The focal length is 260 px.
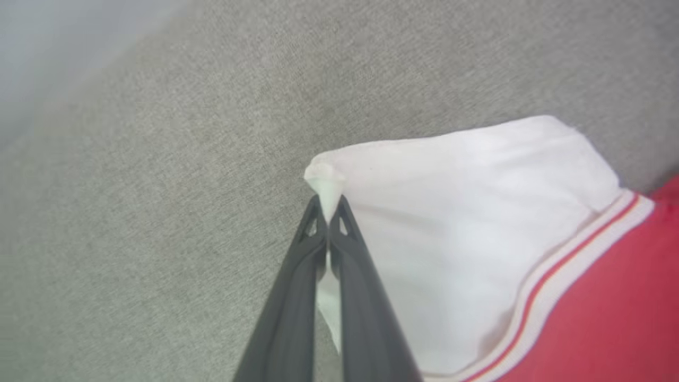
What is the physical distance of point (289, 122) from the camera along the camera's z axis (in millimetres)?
138

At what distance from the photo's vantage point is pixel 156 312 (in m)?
0.139

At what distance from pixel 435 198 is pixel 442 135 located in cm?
3.2

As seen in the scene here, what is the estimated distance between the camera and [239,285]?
135 mm

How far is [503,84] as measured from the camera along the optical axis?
0.128 metres

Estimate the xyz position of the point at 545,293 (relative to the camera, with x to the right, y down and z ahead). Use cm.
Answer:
(9.7, 5.3, 11.8)

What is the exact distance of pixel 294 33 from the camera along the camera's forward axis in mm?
142

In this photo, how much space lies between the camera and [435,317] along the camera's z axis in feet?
0.393

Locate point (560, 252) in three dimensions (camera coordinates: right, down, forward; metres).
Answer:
(0.105, 0.034, 0.119)

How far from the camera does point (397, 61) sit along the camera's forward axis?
134 mm

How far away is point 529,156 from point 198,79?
178 millimetres

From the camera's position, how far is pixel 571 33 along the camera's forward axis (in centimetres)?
12.7

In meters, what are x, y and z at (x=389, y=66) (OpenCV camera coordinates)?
(0.026, -0.060, 0.134)

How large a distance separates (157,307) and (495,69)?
21.9cm

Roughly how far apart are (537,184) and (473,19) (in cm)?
9.0

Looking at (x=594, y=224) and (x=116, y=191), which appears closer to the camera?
(x=594, y=224)

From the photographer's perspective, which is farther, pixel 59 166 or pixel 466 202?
pixel 59 166

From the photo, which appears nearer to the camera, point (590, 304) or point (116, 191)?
point (590, 304)

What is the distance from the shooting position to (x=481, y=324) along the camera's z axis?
11.6cm

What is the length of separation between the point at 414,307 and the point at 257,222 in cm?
8.8

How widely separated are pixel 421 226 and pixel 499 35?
0.106 metres
